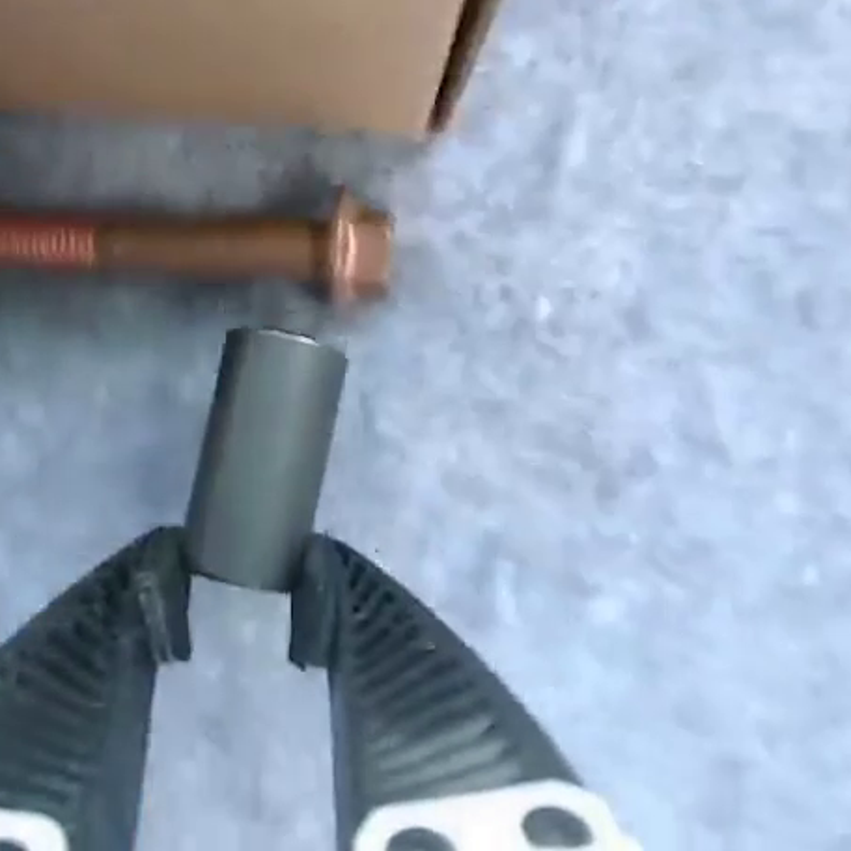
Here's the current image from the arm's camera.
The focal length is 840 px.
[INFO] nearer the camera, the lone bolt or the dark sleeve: the dark sleeve
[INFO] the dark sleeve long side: 35 millimeters
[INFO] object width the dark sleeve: 17 millimeters
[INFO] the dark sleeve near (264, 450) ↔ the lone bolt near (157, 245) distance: 43 millimeters
